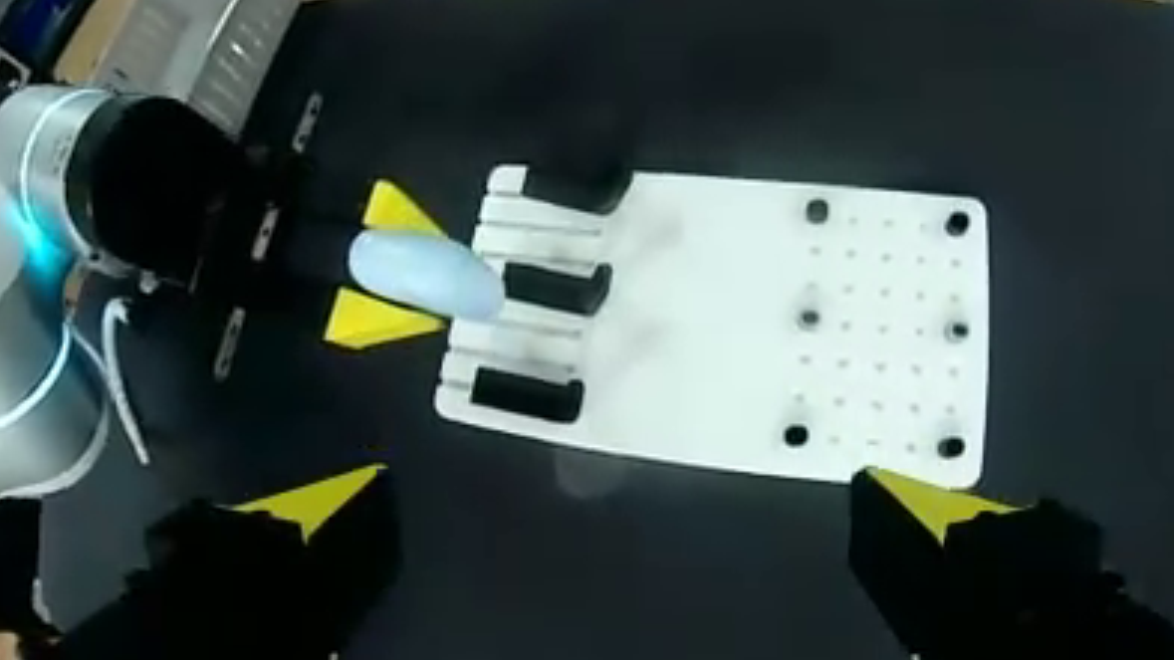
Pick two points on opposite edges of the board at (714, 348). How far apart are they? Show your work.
Actual span ≈ 15.8 cm
Opposite edges: (705, 467), (729, 178)
Apparent span = √((729 - 705)² + (467 - 178)²) = 290 px
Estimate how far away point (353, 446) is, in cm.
34.7
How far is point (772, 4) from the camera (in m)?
0.402
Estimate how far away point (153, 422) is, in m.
0.380
